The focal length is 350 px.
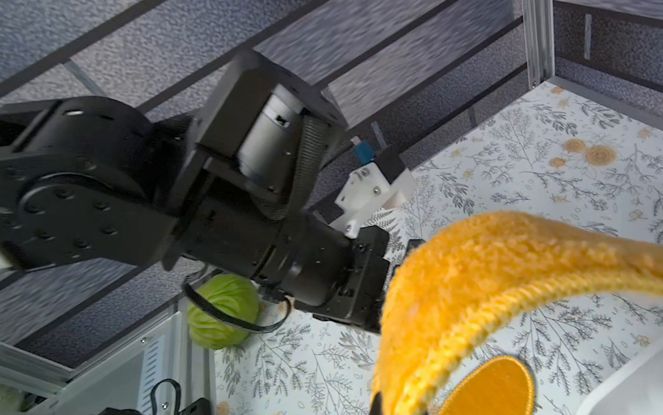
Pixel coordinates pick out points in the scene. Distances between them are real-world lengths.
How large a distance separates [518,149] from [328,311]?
423mm

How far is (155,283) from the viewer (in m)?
0.650

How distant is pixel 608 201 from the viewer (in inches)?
15.09

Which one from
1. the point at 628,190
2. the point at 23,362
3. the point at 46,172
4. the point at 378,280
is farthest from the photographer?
the point at 23,362

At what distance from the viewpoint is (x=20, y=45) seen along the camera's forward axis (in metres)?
0.446

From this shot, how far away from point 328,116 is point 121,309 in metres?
0.614

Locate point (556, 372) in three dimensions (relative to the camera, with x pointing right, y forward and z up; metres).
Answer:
(0.223, 0.306, -0.153)

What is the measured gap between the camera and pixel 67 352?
0.678 metres

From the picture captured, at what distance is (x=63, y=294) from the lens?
2.031 ft

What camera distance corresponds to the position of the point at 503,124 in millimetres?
560

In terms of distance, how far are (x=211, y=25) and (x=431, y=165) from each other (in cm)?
37.0

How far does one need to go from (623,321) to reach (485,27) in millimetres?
475

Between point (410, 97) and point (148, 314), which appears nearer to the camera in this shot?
point (410, 97)

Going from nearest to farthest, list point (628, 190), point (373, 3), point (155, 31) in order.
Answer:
1. point (628, 190)
2. point (155, 31)
3. point (373, 3)

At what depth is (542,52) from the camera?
58.7cm

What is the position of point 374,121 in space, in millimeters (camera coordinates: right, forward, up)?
(80, 595, 138)

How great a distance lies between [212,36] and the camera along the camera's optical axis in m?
0.479

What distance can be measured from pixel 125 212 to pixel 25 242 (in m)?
0.044

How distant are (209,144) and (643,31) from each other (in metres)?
0.568

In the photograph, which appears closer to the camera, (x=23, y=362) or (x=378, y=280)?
(x=378, y=280)

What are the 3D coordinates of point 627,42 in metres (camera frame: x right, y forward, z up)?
(0.432, 0.438, 0.227)

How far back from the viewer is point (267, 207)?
0.226 metres

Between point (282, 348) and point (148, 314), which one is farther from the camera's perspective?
point (148, 314)
